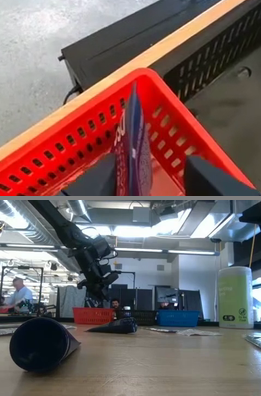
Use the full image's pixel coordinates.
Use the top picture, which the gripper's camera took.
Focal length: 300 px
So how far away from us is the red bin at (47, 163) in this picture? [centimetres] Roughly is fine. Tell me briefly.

About 16 centimeters from the camera.

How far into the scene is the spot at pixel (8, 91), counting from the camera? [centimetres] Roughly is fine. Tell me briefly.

That's 109 centimeters.

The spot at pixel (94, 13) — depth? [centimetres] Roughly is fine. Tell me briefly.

Its depth is about 124 centimeters.

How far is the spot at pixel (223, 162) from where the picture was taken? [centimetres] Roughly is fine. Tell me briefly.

Somewhere near 14 centimeters.

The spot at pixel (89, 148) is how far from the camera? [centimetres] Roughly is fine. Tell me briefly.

About 18 centimeters from the camera.

